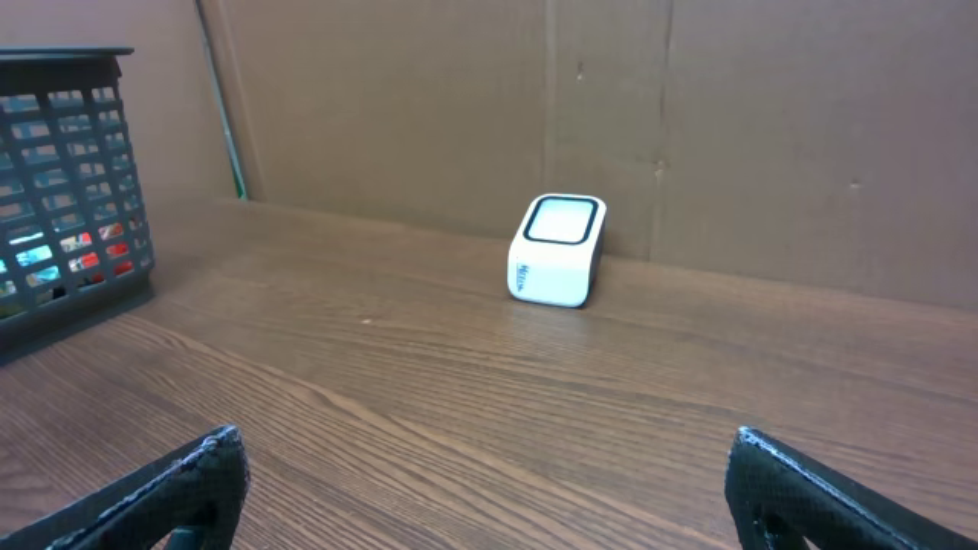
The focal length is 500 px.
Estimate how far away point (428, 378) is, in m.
0.432
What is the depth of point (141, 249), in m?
0.569
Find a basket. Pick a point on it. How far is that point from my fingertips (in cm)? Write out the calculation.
Where the fingertips would meet: pixel (483, 454), depth ≈ 9.5 cm
Basket: pixel (77, 246), depth ≈ 50.8 cm
Forward = object depth - fingertip depth = 50.8 - 9.5 = 41.3 cm
Right of the fingertips ≈ -42.1 cm
Down from the fingertips ≈ -6.2 cm
Distance = √(forward² + right² + down²) = √(41.3² + (-42.1)² + (-6.2)²) = 59.3 cm
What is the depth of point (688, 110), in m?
0.549
